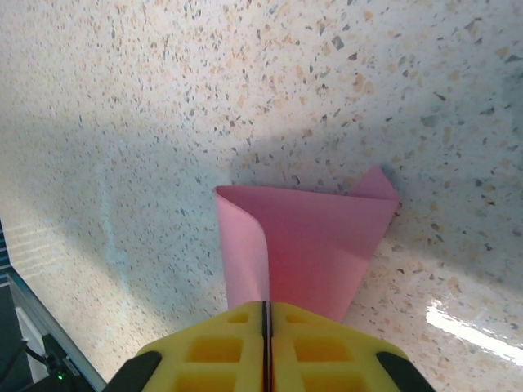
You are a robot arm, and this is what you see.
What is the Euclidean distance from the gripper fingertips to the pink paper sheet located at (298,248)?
The pink paper sheet located at (298,248) is 1.4in away.
